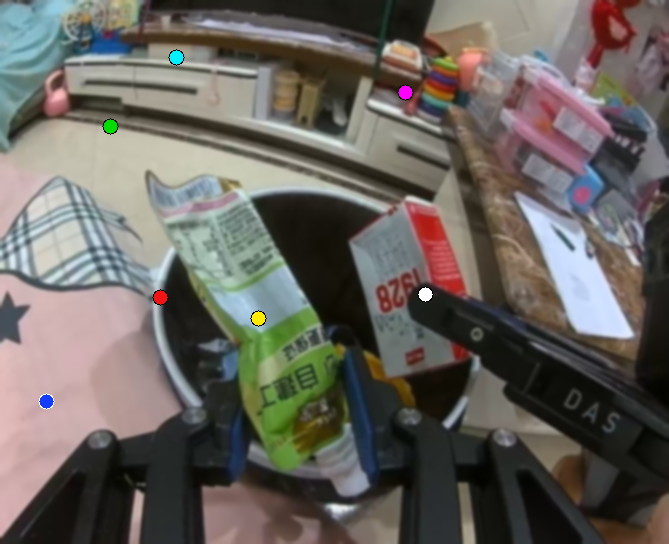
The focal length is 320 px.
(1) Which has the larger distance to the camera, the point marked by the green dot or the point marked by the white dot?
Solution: The point marked by the green dot
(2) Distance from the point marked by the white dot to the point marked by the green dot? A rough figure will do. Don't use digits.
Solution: One hundred sixty-one centimetres
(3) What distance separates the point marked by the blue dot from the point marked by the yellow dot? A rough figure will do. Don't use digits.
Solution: Sixteen centimetres
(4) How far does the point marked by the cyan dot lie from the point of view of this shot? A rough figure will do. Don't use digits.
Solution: Ninety-nine centimetres
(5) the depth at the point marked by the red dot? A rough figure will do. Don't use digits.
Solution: Fifteen centimetres
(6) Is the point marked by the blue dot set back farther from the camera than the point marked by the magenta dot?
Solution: No
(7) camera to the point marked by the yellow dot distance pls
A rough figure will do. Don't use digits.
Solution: Ten centimetres
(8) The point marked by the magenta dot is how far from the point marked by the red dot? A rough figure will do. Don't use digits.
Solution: One hundred thirteen centimetres
